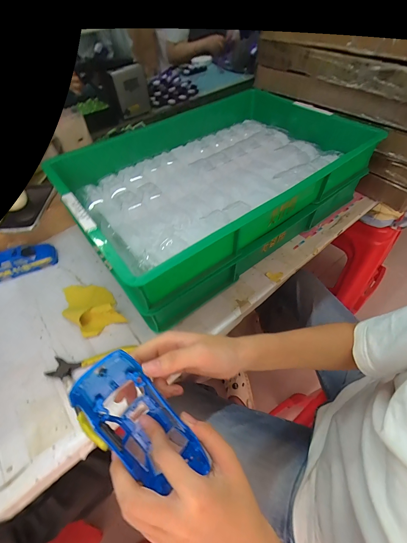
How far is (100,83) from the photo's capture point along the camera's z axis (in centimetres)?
88.6

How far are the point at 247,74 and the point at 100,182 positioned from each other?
872mm

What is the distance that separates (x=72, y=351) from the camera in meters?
0.399

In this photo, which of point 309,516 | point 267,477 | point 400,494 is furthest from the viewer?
point 267,477

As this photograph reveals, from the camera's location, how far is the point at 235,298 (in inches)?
17.55

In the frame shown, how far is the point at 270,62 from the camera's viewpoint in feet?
1.750

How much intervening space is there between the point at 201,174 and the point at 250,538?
0.517 m

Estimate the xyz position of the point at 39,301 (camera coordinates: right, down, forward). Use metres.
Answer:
(-0.299, 0.054, 0.461)

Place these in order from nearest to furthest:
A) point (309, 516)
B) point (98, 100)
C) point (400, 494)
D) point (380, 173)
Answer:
1. point (400, 494)
2. point (309, 516)
3. point (380, 173)
4. point (98, 100)

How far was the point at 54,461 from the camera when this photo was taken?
320 mm

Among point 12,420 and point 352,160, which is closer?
point 12,420

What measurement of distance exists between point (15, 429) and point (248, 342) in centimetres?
33.8

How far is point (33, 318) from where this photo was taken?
1.453 ft

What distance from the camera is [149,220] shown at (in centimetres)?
44.0

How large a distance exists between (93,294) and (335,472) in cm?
45.4

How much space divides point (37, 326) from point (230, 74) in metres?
1.188

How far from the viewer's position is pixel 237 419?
0.523 m

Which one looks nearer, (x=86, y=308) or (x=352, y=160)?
(x=86, y=308)

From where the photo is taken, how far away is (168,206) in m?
0.461

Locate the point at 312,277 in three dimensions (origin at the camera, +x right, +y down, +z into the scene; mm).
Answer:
(299, 16, 694)

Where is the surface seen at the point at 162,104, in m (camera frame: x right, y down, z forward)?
(-0.152, -0.623, 0.943)

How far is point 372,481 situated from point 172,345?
0.249 meters

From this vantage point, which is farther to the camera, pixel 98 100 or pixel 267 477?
pixel 98 100
